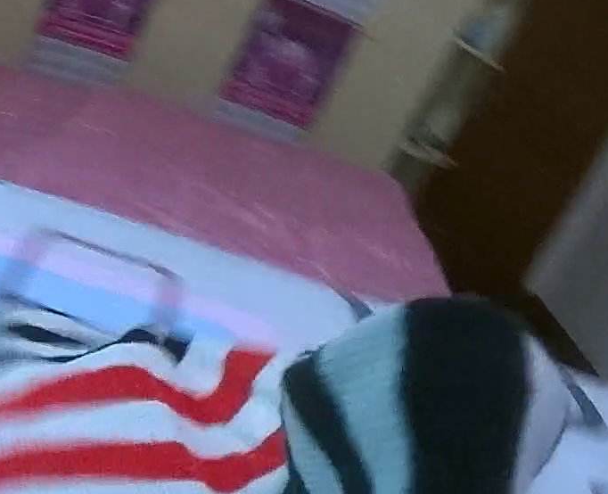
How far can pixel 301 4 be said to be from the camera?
2311 mm

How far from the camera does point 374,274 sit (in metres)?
1.297

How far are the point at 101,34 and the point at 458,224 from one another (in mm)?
1870

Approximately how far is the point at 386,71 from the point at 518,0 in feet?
2.713

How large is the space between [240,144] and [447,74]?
145.0 centimetres

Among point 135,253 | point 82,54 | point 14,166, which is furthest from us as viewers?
point 82,54

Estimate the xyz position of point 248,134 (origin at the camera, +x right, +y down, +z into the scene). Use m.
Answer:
(-0.161, -0.327, 1.884)

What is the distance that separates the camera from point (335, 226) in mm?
1452

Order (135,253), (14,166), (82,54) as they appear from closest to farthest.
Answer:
(135,253), (14,166), (82,54)

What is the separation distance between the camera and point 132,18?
7.366 ft

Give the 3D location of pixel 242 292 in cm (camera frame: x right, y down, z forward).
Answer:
(-4.4, 3.2, 47.2)

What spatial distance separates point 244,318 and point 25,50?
86.20 inches

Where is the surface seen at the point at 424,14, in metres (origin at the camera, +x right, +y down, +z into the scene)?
(0.431, -0.892, 2.372)

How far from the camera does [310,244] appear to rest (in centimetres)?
129.0

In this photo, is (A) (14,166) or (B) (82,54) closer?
(A) (14,166)

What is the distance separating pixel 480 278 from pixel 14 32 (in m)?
2.443

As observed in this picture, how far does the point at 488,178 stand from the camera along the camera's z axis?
122.09 inches

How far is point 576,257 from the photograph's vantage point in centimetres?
321.1

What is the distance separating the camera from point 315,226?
140.0 cm

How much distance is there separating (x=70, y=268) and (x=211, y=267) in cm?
11.5

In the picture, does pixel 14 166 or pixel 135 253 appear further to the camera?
pixel 14 166

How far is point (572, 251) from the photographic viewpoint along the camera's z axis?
325.3cm
